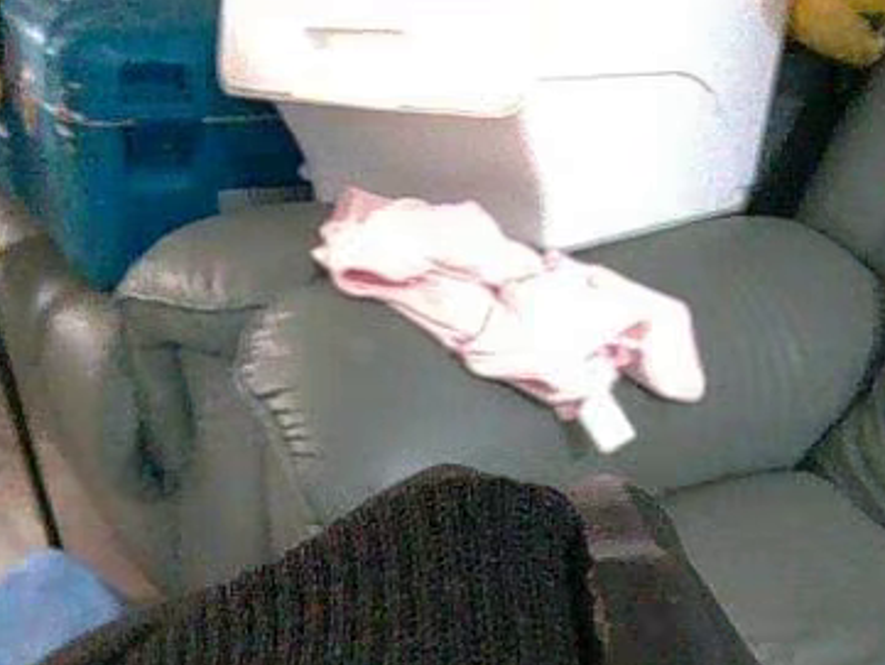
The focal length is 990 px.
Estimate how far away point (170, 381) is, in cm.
82.4
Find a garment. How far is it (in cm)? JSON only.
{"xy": [552, 325], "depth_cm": 66.8}
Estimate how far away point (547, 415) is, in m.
0.671
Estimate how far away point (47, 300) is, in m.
0.939
